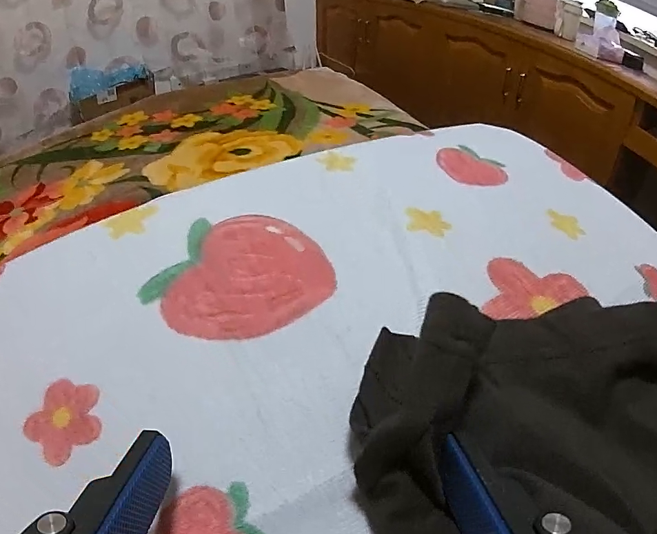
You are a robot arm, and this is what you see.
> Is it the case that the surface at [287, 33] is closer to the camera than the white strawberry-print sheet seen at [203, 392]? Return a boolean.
False
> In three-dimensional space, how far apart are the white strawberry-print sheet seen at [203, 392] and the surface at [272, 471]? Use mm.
About 38 mm apart.
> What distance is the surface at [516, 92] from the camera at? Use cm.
It's 118.8 cm away.
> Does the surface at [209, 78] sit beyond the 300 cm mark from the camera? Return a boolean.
False
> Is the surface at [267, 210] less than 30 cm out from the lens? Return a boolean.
True
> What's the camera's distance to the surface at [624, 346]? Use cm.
Depth: 13.2 cm.
